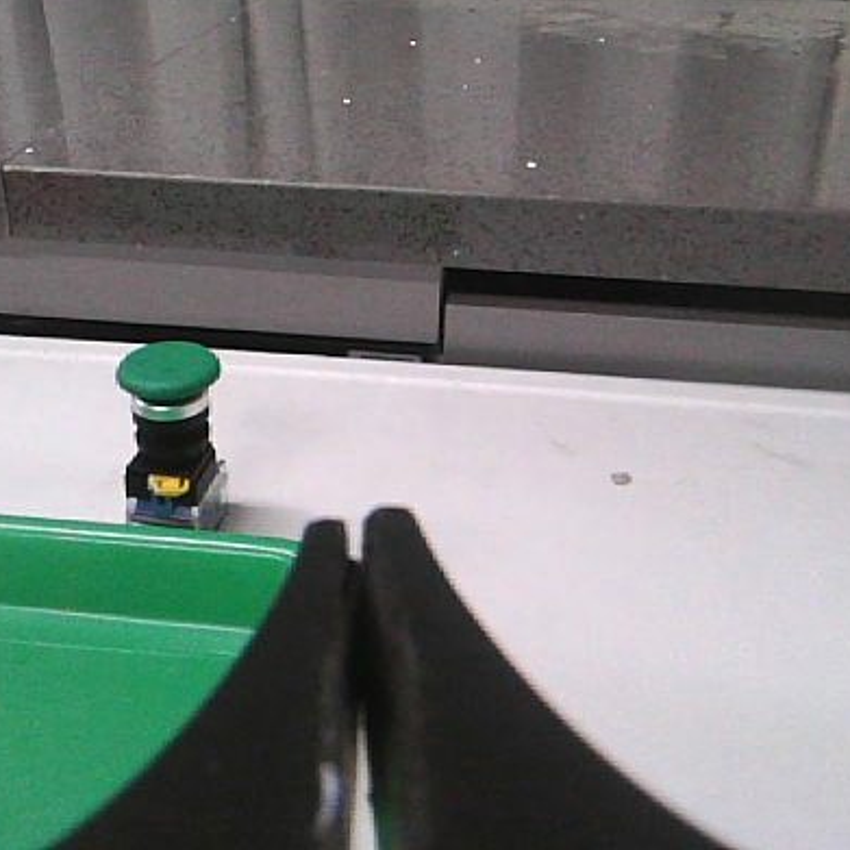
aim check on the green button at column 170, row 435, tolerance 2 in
No
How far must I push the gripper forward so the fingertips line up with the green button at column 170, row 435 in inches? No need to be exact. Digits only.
10
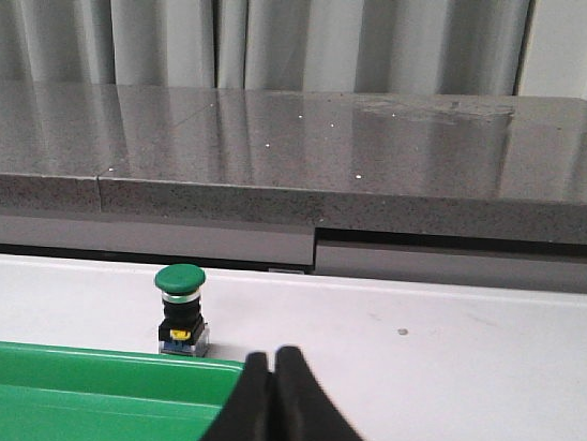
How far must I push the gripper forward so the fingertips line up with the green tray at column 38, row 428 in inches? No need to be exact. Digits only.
8
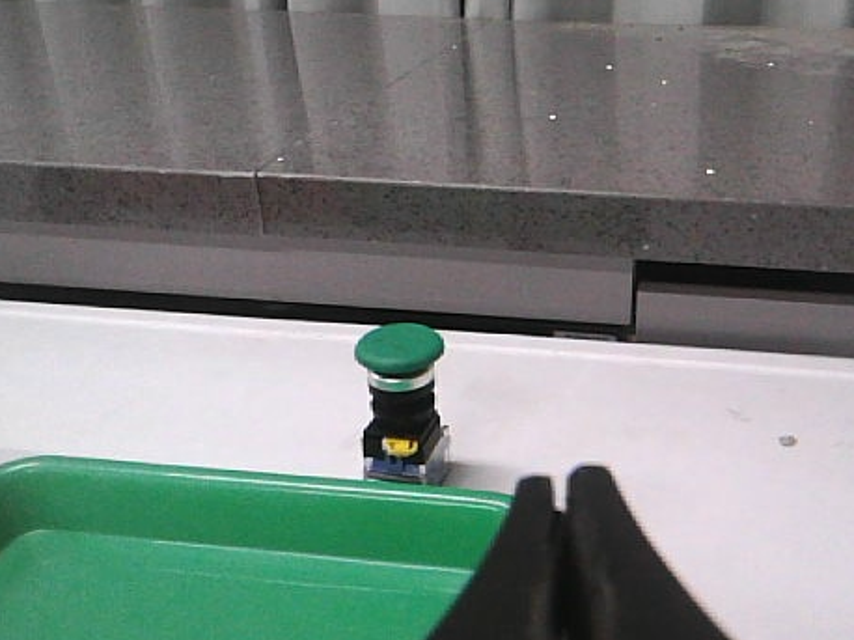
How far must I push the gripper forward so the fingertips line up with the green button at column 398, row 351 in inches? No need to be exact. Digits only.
10
